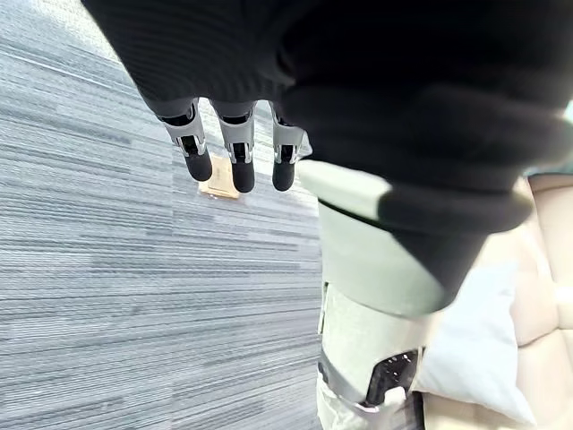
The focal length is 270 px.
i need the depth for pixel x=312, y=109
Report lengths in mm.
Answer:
60 millimetres
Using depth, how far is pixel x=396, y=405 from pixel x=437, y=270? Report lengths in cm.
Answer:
5.8 centimetres
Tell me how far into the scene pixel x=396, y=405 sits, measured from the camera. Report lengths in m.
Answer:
0.094 metres
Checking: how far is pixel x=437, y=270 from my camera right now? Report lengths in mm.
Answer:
67 millimetres
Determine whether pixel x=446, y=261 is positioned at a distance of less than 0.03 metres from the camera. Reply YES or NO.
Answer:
NO
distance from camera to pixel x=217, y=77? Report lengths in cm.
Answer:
7.5 centimetres
